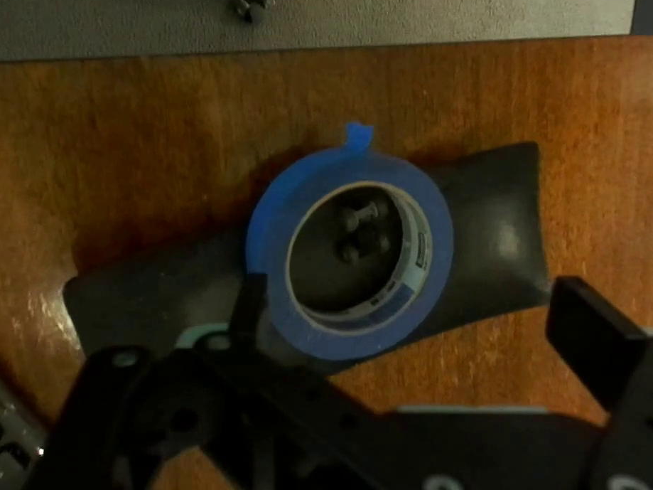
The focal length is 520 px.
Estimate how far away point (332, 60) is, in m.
0.279
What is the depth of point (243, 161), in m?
0.273
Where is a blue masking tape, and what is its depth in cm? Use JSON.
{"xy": [338, 168], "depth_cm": 24.6}
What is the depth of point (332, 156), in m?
0.251
